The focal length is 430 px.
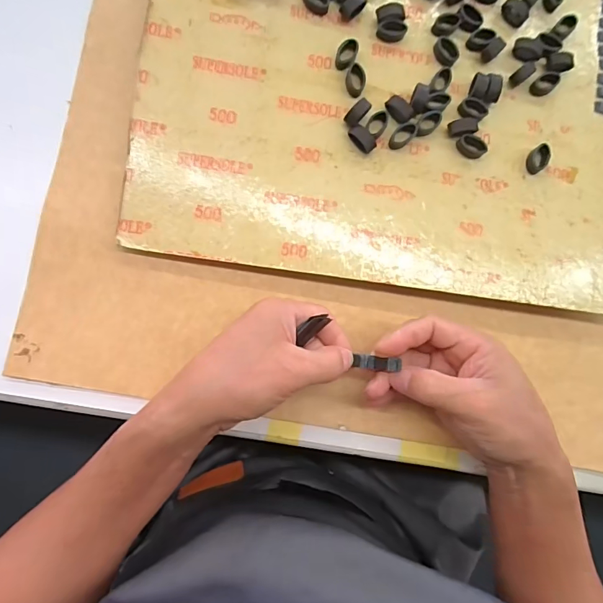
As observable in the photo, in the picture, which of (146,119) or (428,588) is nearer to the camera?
(428,588)

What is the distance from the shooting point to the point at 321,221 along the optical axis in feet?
1.043

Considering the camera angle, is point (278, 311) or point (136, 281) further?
point (136, 281)

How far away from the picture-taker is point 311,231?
1.039 ft

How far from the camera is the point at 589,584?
29.6 centimetres

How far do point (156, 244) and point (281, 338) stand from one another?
0.124 m

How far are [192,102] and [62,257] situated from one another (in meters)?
0.147

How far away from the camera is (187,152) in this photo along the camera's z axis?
31.2cm

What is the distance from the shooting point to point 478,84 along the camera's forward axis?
326 mm

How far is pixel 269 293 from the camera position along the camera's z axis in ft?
1.074

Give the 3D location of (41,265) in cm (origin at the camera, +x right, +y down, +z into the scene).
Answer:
(-18.8, -2.6, 31.0)

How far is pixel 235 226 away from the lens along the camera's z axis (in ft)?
1.032

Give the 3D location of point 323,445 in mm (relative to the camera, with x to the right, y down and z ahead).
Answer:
(17, 108, 322)

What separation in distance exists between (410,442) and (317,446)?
71mm

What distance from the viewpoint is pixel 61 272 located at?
1.024 feet

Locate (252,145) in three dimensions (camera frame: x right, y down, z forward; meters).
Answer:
(-0.036, -0.115, 0.317)

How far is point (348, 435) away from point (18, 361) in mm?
242

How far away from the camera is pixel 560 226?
0.331 m

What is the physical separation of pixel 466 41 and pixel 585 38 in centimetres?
10.3

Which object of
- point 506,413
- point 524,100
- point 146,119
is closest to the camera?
point 506,413

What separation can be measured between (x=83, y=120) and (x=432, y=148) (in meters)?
0.263

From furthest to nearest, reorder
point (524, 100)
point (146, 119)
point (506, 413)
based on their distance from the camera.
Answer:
1. point (524, 100)
2. point (146, 119)
3. point (506, 413)

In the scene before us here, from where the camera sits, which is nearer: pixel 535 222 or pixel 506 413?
pixel 506 413
